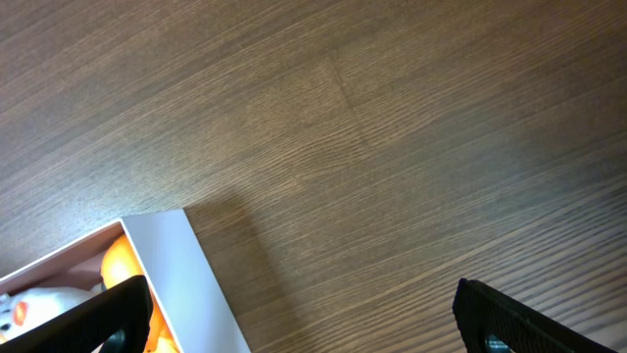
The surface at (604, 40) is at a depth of 29 cm.
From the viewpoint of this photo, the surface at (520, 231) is 28 cm away.
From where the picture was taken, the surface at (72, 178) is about 33 cm away.
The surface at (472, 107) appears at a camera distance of 29 cm.
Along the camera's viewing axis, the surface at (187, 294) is 25 cm out.
